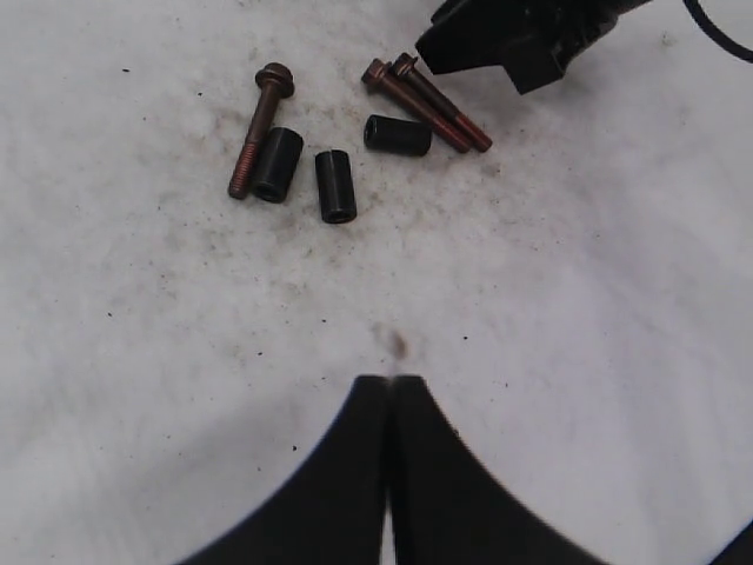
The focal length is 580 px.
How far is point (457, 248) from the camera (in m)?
0.32
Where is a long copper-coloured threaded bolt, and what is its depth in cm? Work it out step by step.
Location: (378, 77)
Opposite edges: (368, 67), (458, 151)
Size in pixels = √((458 − 368)² + (151 − 67)²) = 123 px
Physical size ≈ 7.0 cm
Distance = focal length × physical size ÷ size in pixels = 580 × 7.0 ÷ 123 = 33.0 cm
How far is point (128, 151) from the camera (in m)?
0.27
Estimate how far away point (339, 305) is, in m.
0.28
